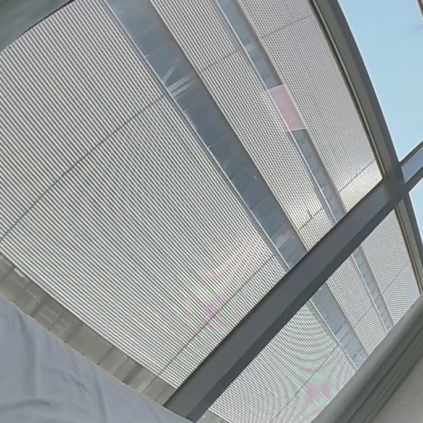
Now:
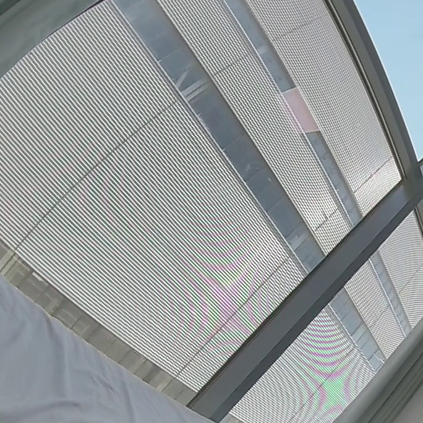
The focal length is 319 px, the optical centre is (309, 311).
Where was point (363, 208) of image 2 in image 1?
[346, 207]
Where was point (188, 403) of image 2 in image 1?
[166, 402]
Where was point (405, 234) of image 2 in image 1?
[386, 233]
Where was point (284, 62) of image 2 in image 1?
[271, 59]
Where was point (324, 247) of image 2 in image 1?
[307, 245]
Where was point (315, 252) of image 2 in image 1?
[299, 250]
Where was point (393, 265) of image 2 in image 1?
[375, 264]
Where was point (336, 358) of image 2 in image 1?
[318, 356]
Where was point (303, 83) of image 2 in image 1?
[290, 80]
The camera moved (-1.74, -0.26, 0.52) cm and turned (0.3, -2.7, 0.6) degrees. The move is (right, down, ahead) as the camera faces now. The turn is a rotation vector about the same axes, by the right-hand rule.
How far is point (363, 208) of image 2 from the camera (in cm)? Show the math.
In image 1: (346, 207)
Lens distortion: small
With the camera's turn undone = (346, 207) rotated by (-0.3, 2.7, -0.6) degrees = (360, 208)
Parallax in x = 360 - 363 = -3 px, too small to triangulate
Estimated depth: about 163.2 cm
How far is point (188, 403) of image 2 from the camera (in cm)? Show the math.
In image 1: (166, 402)
Lens distortion: too large to triangulate
Estimated depth: about 137.2 cm
